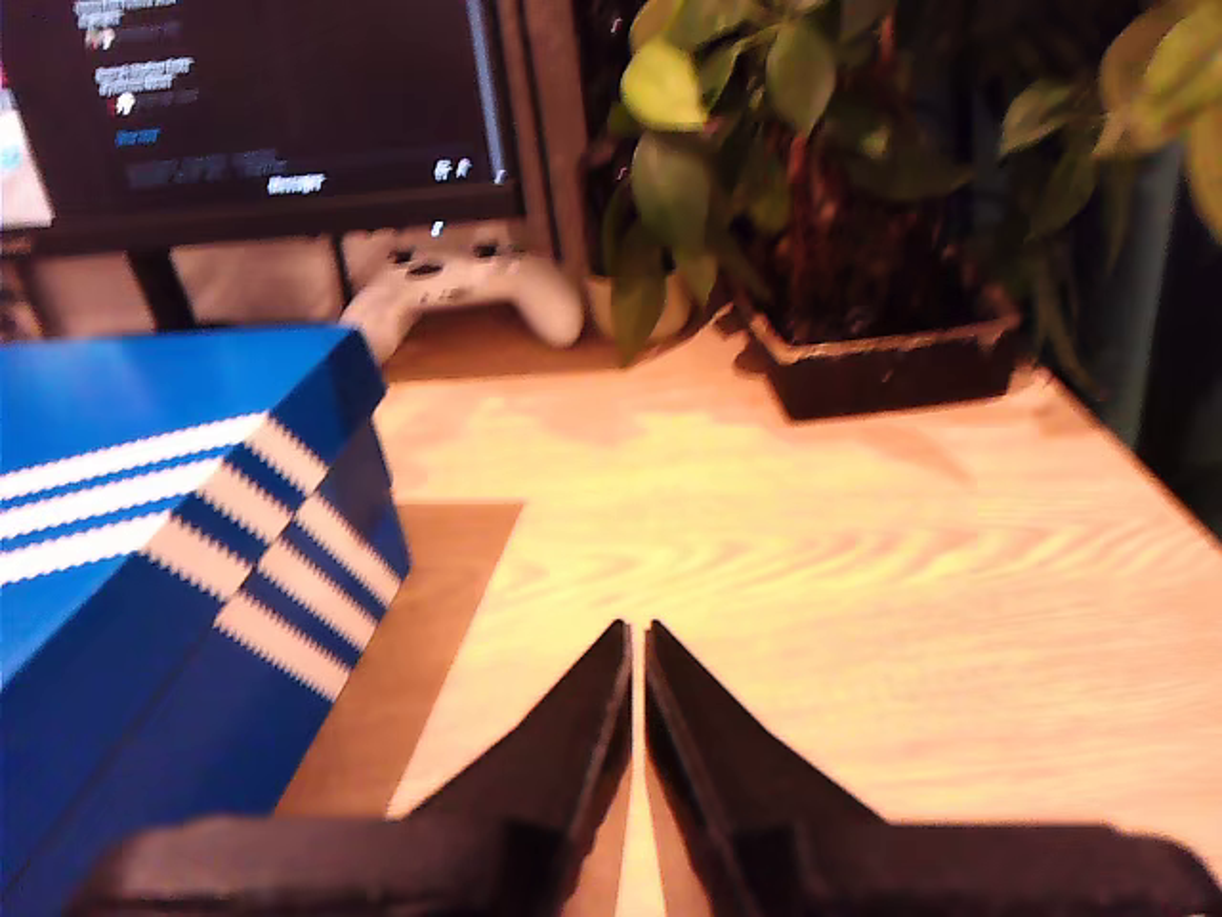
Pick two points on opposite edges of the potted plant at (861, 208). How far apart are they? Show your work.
Real size: about 24.1 cm
Endpoints: (604, 208), (1081, 208)
Size in the image = 1081 - 604 = 477 px
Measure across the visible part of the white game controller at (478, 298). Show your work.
Real size: about 15.1 cm
Endpoints: (345, 310), (577, 290)
Size in the image = sqrt((577 - 345)^2 + (310 - 290)^2) = 233 px
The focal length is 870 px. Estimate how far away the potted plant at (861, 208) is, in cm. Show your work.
Distance from the camera = focal length * real size / size in the image = 870 * 24.1 / 477 = 44.0 cm
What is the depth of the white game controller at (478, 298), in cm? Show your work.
Distance from the camera = focal length * real size / size in the image = 870 * 15.1 / 233 = 56.4 cm
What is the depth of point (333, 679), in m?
0.32
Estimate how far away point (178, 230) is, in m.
0.45
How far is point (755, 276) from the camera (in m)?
0.46
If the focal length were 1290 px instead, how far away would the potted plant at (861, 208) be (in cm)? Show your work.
Distance from the camera = focal length * real size / size in the image = 1290 * 24.1 / 477 = 65.2 cm
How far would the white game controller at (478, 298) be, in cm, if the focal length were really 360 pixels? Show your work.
Distance from the camera = focal length * real size / size in the image = 360 * 15.1 / 233 = 23.3 cm
